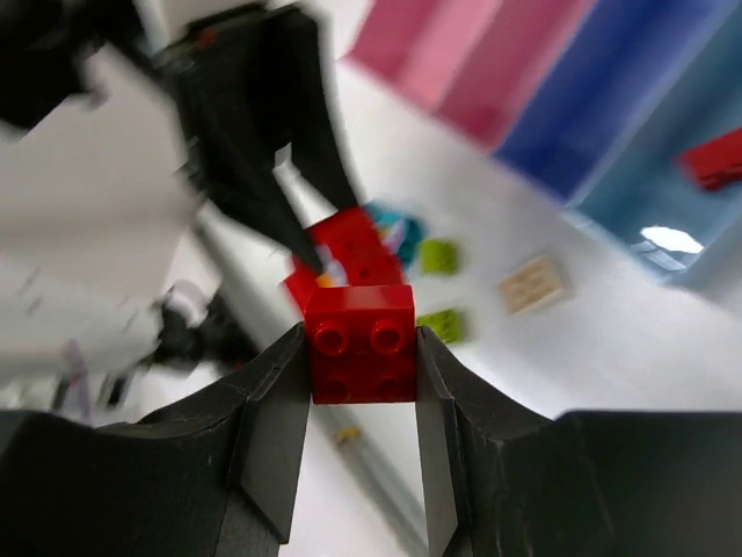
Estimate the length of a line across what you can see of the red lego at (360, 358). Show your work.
Real size ≈ 3.5 cm
Edges: (359, 286), (361, 401)
Size in pixels = √((361 - 359)² + (401 - 286)²) = 115 px
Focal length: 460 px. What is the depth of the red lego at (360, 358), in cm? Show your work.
Depth = focal length × real size / size in pixels = 460 × 3.5 / 115 = 14.0 cm
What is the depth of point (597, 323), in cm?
33.2
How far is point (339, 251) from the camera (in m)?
0.246
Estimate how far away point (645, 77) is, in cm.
32.2
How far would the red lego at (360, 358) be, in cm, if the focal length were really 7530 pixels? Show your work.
Depth = focal length × real size / size in pixels = 7530 × 3.5 / 115 = 229.2 cm
